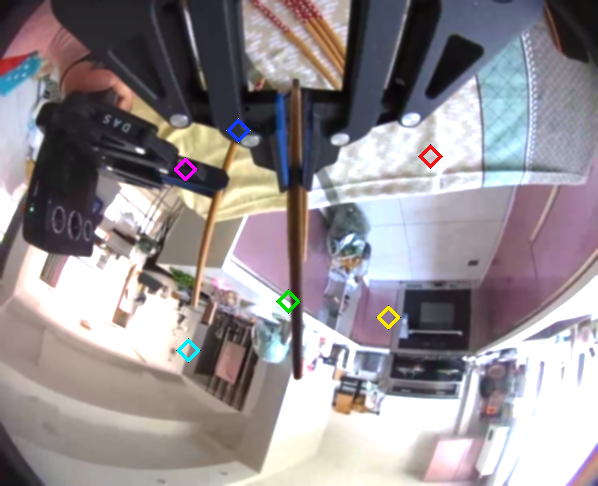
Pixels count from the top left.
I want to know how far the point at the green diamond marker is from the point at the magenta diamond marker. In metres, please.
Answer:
1.06 m
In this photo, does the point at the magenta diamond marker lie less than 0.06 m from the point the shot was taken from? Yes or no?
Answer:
No
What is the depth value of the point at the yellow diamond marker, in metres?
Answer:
2.17 m
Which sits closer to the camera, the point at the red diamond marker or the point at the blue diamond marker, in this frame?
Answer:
The point at the blue diamond marker
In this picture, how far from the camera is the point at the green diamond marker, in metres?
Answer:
1.15 m
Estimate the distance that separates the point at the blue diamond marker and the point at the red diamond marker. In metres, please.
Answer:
0.32 m
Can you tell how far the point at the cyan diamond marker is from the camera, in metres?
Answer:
3.97 m
